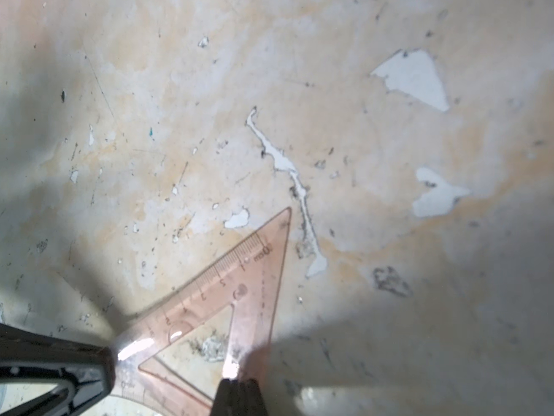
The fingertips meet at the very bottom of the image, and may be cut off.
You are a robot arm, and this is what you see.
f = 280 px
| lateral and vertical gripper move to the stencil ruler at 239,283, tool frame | 0.1 cm right and 3.0 cm up. |
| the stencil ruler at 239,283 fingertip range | 3.5 cm. |
